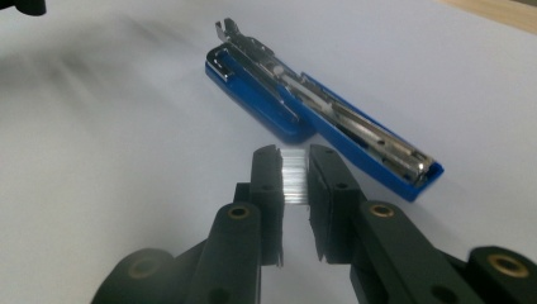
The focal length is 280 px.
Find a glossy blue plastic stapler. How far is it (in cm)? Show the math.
Position in the image: (300, 110)
Endpoints: (298, 142), (333, 92)
Apparent size = √((333 - 298)² + (142 - 92)²) = 61 px
Physical size ≈ 4.2 cm
Depth = focal length × physical size / apparent size = 280 × 4.2 / 61 = 19.3 cm
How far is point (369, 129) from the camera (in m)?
0.16
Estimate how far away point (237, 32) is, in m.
0.24
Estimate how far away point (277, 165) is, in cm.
8.9
